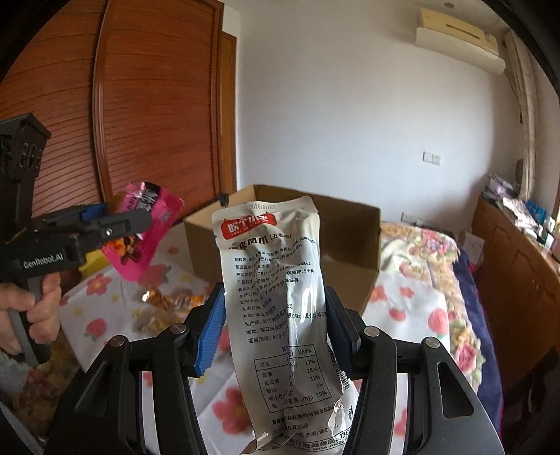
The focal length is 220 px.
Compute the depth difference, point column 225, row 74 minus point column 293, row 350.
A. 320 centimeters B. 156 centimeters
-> B
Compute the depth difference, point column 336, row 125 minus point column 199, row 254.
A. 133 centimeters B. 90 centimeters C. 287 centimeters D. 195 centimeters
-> A
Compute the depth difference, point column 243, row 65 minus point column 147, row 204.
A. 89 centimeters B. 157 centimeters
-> B
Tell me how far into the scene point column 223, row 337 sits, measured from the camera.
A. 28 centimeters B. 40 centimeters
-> A
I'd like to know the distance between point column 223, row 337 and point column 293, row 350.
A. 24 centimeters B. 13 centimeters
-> A
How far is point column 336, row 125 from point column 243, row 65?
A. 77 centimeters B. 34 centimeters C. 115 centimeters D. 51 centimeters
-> C
